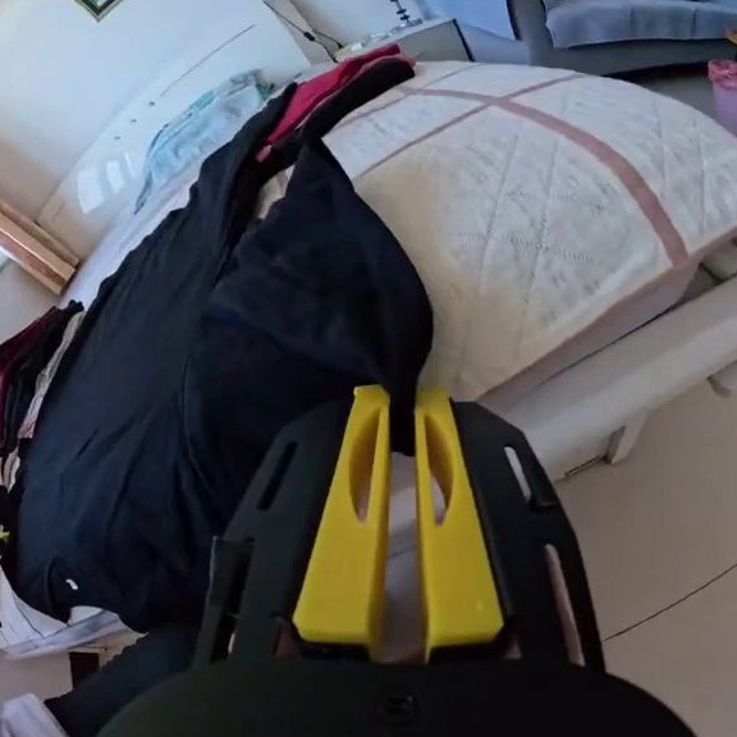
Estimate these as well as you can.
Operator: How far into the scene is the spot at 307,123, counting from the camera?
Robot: I'd estimate 41.6 centimetres.
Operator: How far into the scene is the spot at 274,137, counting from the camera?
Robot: I'd estimate 43.7 centimetres.
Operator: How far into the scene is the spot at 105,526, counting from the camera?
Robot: I'd estimate 25.9 centimetres.
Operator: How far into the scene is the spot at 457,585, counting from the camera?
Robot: I'd estimate 5.8 centimetres.
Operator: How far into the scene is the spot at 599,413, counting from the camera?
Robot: I'd estimate 22.8 centimetres.
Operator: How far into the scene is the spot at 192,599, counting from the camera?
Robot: I'd estimate 24.8 centimetres.
